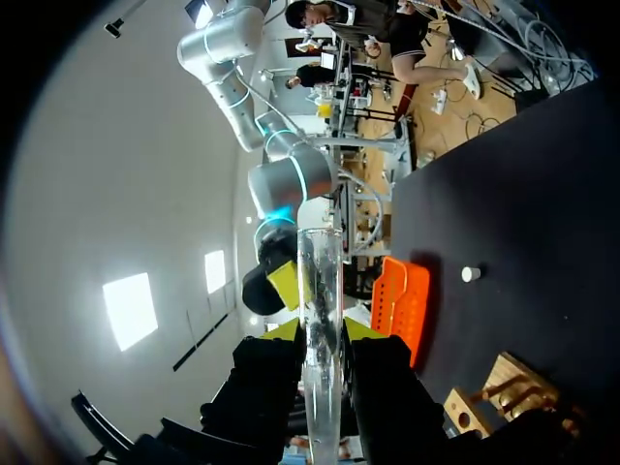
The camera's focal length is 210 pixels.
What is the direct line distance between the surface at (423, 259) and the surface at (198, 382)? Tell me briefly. 3.08 meters
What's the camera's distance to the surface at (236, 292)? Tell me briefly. Its depth is about 3.71 meters.
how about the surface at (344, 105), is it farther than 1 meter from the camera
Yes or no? Yes.
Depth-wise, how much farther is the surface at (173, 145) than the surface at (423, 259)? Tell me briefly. The surface at (173, 145) is farther by 1.32 meters.
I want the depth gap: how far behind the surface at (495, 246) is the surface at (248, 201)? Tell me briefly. The surface at (248, 201) sits 4.15 meters further back.
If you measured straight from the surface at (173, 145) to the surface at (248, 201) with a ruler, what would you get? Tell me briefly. About 2.61 meters.
